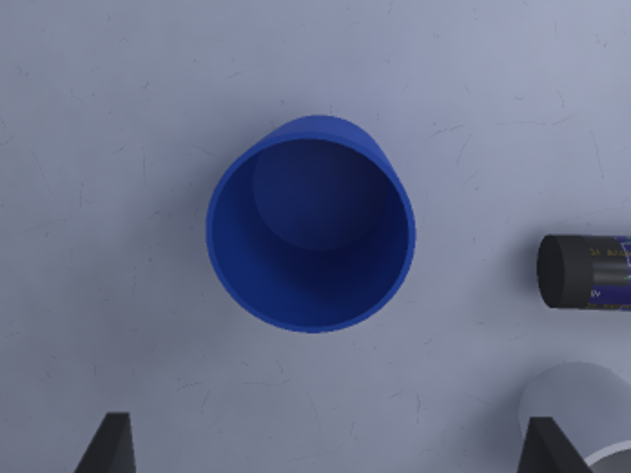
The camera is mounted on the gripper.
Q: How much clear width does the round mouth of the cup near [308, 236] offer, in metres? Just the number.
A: 0.087
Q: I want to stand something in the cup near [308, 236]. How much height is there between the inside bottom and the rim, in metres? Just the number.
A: 0.101
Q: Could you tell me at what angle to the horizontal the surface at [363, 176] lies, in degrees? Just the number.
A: 0
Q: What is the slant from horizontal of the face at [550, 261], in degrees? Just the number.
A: 90
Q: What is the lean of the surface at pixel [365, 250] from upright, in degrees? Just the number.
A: 2
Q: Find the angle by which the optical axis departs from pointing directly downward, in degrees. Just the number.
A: 18
